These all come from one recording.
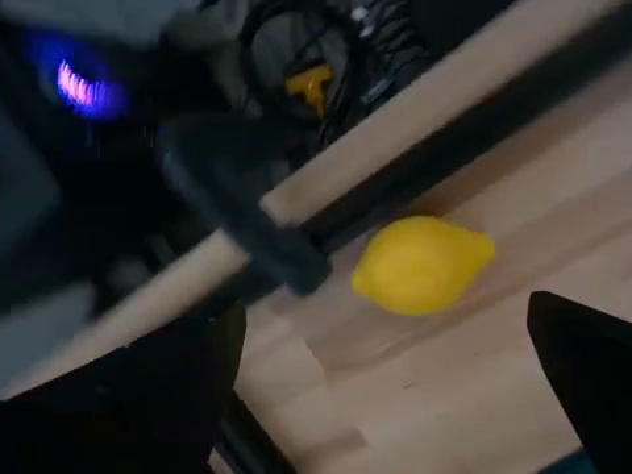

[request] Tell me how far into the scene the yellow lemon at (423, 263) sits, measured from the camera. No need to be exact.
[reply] 17 centimeters
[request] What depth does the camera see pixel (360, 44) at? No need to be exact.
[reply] 87 centimeters
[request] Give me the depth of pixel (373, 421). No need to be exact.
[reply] 24 centimeters
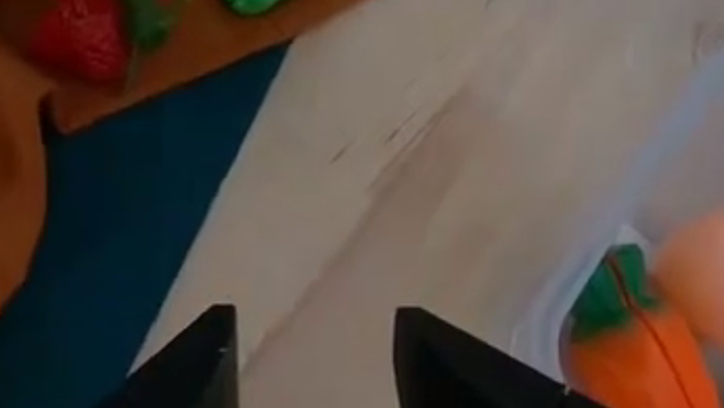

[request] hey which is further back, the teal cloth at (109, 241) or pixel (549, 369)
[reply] pixel (549, 369)
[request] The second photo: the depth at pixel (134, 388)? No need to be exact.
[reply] 7 centimeters
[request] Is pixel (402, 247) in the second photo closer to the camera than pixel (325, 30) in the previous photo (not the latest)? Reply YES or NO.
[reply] YES
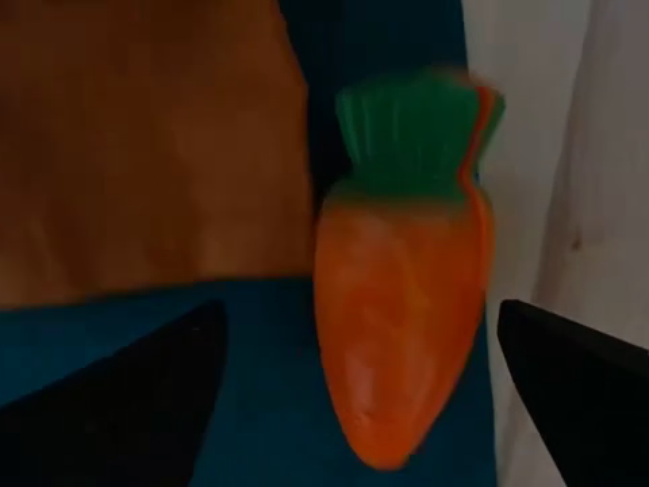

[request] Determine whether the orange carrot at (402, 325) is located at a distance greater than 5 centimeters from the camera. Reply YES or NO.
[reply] YES
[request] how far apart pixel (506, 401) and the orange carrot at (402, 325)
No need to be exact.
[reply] 7 centimeters
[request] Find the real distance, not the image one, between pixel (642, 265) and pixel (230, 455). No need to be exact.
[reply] 14 centimeters
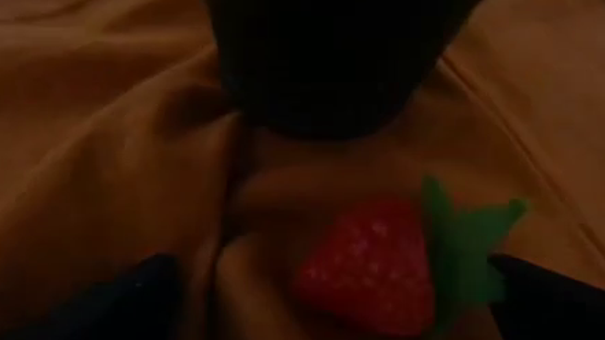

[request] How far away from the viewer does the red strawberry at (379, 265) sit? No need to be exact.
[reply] 10 centimeters
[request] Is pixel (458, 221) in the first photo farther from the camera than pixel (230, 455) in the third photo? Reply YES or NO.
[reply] YES
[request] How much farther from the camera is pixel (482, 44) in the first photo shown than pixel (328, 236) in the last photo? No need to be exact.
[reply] 6 centimeters
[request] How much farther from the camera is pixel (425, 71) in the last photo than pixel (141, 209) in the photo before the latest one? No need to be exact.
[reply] 2 centimeters
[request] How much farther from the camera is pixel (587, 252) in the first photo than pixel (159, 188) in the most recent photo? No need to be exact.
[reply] 8 centimeters
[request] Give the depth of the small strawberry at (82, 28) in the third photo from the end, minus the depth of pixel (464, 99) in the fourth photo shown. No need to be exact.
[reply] 5 centimeters
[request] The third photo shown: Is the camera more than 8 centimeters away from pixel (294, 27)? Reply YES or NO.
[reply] YES
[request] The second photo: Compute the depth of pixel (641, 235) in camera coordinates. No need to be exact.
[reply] 31 centimeters
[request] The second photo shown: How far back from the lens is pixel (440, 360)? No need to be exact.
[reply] 9 centimeters
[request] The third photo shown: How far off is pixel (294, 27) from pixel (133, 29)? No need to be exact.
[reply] 4 centimeters
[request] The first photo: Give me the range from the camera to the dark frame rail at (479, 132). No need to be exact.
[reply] 17 centimeters
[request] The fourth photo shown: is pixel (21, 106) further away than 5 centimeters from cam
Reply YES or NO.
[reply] YES
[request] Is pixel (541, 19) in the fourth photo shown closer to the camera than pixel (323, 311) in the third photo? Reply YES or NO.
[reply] NO
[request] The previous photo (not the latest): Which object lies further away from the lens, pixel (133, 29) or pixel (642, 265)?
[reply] pixel (642, 265)
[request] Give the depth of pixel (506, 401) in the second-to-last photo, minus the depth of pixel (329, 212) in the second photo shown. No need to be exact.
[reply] -11 centimeters
